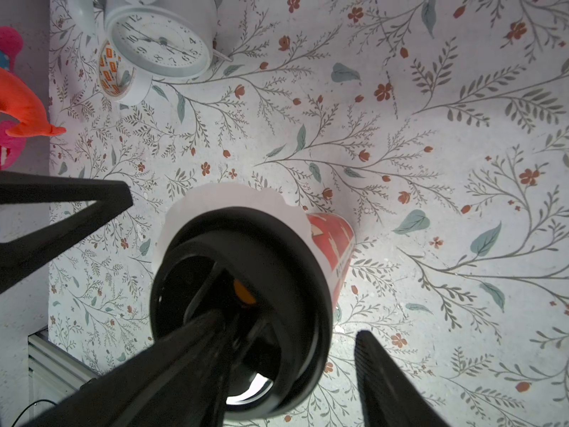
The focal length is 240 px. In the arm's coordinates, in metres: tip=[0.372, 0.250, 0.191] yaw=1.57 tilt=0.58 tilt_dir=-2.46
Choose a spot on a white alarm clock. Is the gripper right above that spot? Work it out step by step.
White alarm clock: at (161, 33)
Where the gripper would land: (294, 345)
Offset right in the image ≈ -0.194 m
Offset up in the image ≈ 0.220 m
Image right, in the arm's axes = (cos(yaw), sin(yaw)) = (cos(1.57), sin(1.57)) = (0.001, 1.000)
Image up, in the arm's axes = (-sin(yaw), cos(yaw)) = (-1.000, 0.001)
Move = offset right · image right + offset up · image up = -0.194 · (0.001, 1.000) + 0.220 · (-1.000, 0.001) = (-0.220, -0.194) m
Goal = tip + move = (0.372, 0.250) + (-0.220, -0.194) = (0.152, 0.056) m
Distance to move = √((-0.220)² + (-0.194)²) = 0.293 m
Lined up (within 0.02 m)? 0.293 ≥ 0.02, so no
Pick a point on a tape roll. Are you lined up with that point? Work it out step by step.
Tape roll: at (123, 94)
Where the gripper would land: (294, 345)
Offset right in the image ≈ -0.330 m
Offset up in the image ≈ 0.200 m
Image right, in the arm's axes = (cos(yaw), sin(yaw)) = (cos(1.57), sin(1.57)) = (0.001, 1.000)
Image up, in the arm's axes = (-sin(yaw), cos(yaw)) = (-1.000, 0.001)
Move = offset right · image right + offset up · image up = -0.330 · (0.001, 1.000) + 0.200 · (-1.000, 0.001) = (-0.200, -0.330) m
Goal = tip + move = (0.372, 0.250) + (-0.200, -0.330) = (0.172, -0.080) m
Distance to move = √((-0.200)² + (-0.330)²) = 0.386 m
Lined up (within 0.02 m)? 0.386 ≥ 0.02, so no
